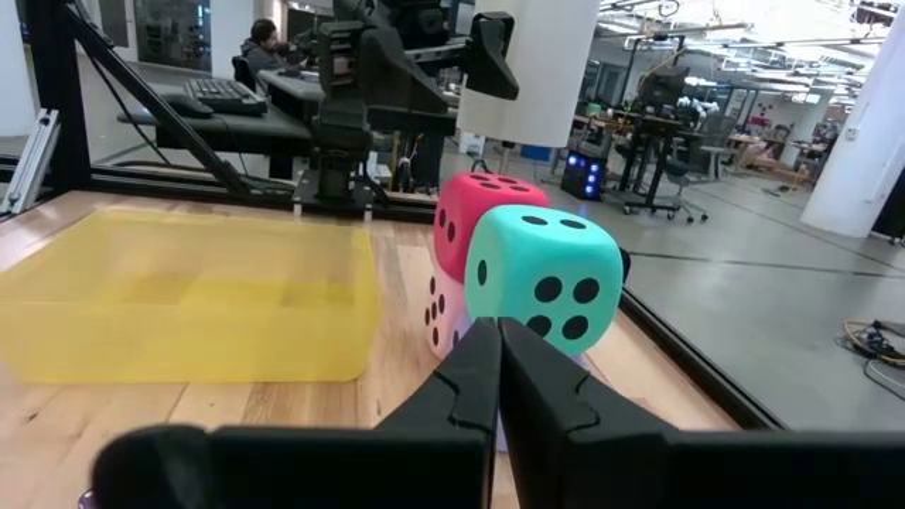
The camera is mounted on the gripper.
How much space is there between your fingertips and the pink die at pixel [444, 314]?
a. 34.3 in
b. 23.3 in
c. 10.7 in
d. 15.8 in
c. 10.7 in

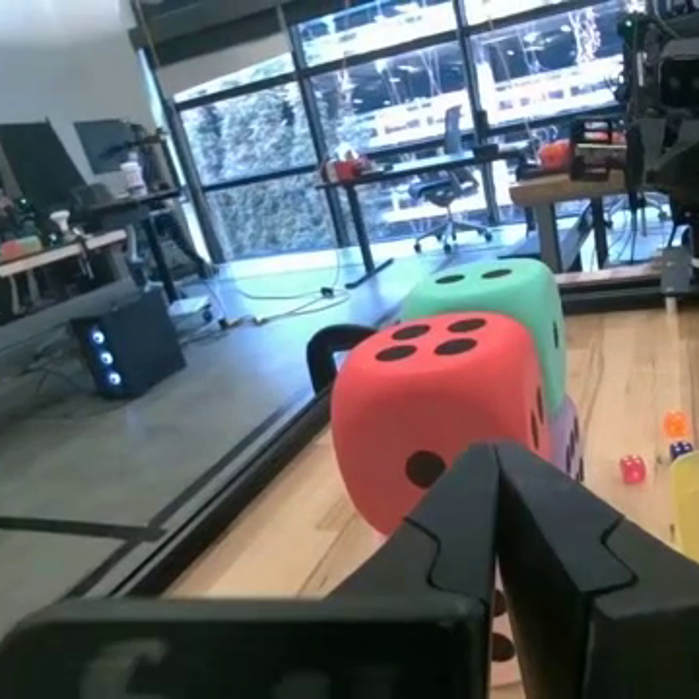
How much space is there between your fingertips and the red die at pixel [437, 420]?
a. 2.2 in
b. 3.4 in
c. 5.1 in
c. 5.1 in

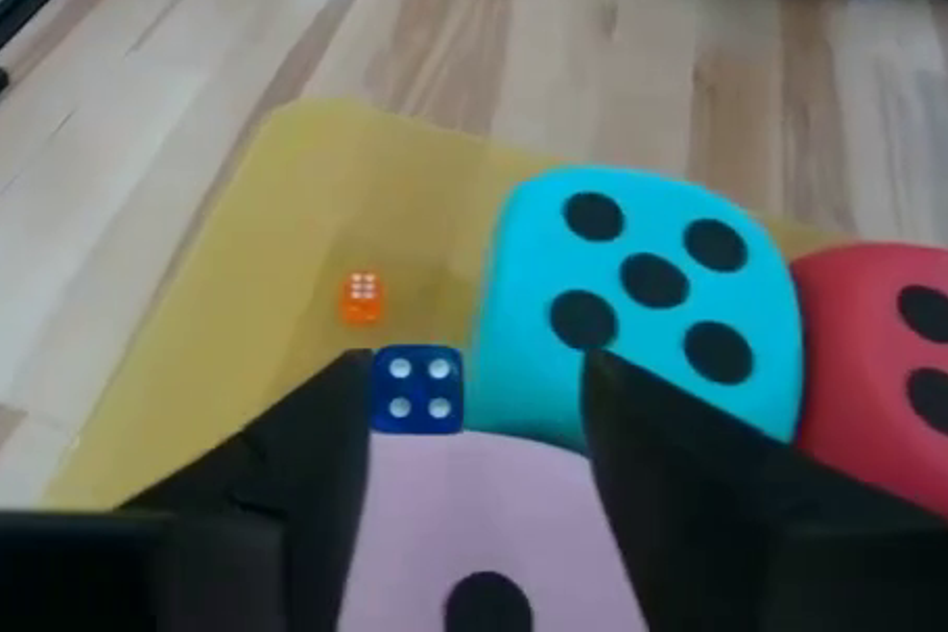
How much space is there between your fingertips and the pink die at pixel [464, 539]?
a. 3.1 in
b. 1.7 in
b. 1.7 in

